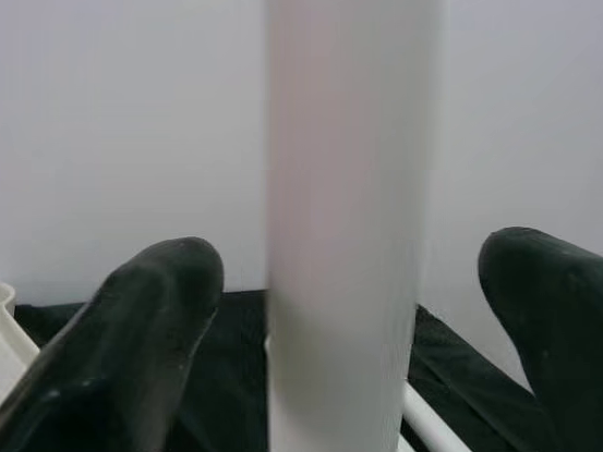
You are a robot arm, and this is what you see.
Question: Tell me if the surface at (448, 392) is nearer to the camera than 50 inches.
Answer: Yes

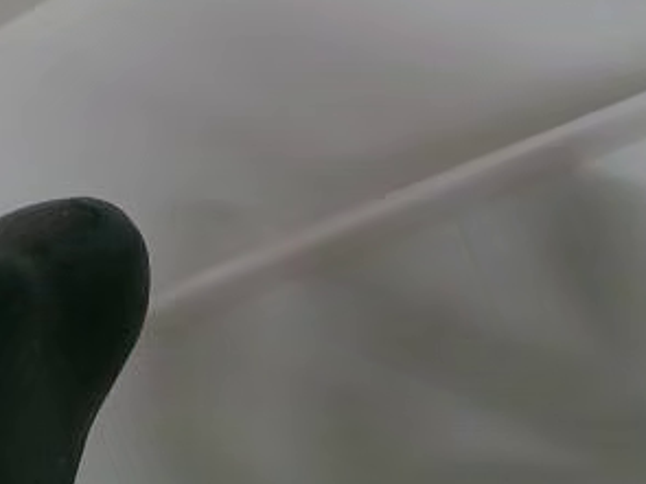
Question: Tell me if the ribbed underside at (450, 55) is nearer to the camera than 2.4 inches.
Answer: No

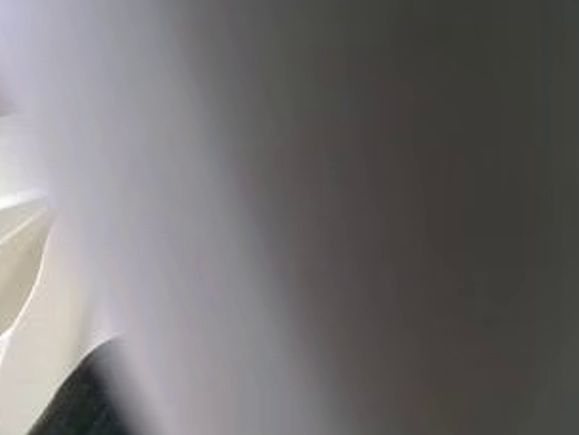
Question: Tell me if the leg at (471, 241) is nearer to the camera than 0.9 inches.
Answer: No

